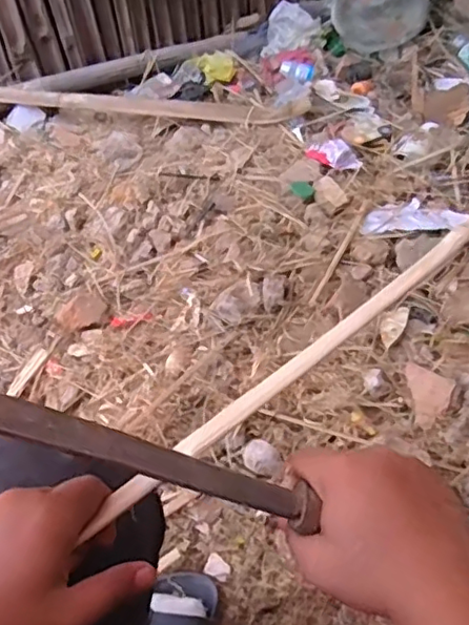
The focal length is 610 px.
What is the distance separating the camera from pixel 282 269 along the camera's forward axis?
3.433 feet

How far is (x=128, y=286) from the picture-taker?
3.501ft

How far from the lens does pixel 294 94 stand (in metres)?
1.305

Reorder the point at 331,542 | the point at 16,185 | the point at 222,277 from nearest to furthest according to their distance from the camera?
the point at 331,542, the point at 222,277, the point at 16,185

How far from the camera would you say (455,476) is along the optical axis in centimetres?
78.3

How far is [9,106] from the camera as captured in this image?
4.379 ft

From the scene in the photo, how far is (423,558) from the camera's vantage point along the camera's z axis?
316mm

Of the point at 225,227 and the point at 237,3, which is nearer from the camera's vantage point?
the point at 225,227

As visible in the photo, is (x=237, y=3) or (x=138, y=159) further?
(x=237, y=3)

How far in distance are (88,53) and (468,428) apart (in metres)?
1.144

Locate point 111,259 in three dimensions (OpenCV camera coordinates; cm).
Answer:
(-21.9, -9.4, 111.0)

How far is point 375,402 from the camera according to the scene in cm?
89.8

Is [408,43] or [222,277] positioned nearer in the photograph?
[222,277]

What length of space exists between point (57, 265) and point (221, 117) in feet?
1.600

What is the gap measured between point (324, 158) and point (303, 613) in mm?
799

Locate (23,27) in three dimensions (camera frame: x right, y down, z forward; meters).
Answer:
(-0.440, -0.595, 1.304)

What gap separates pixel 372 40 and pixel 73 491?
1338 millimetres

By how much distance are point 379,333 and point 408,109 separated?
0.590 m

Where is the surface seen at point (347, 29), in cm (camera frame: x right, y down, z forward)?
(26.0, -65.1, 141.1)

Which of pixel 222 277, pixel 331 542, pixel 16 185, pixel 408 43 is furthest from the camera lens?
pixel 408 43

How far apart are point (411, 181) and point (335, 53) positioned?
45.0 cm

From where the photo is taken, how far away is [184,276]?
3.465 ft

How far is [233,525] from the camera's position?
2.624 feet
